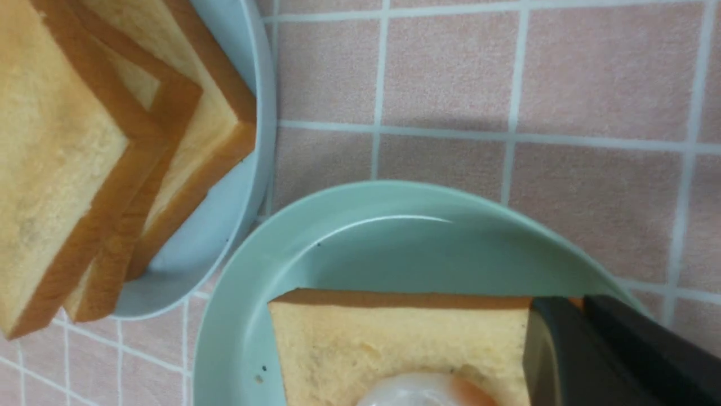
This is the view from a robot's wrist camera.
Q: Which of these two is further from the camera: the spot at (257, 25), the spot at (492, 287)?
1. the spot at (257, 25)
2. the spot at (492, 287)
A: 1. the spot at (257, 25)
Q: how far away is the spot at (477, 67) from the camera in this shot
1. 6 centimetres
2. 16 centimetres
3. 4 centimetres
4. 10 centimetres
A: 2. 16 centimetres
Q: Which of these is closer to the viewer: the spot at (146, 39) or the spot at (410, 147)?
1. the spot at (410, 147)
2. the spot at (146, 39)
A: 1. the spot at (410, 147)
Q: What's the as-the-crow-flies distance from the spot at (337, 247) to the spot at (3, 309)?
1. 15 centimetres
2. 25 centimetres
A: 1. 15 centimetres
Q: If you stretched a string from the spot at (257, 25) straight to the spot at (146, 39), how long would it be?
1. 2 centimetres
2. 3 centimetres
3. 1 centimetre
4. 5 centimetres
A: 4. 5 centimetres
